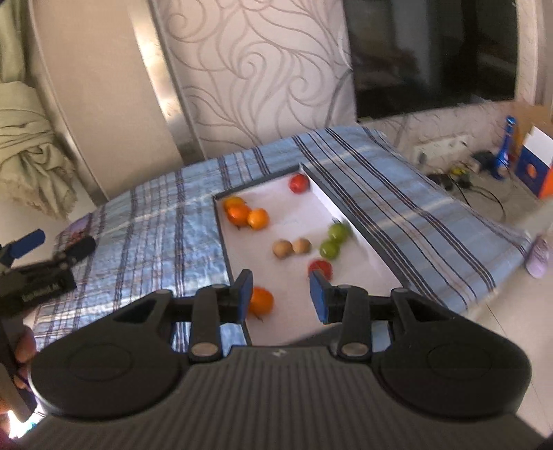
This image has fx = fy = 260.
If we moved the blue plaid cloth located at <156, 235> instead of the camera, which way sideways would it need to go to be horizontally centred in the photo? right
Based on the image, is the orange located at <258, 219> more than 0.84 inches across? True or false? True
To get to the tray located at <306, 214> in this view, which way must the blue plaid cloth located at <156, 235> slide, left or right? right
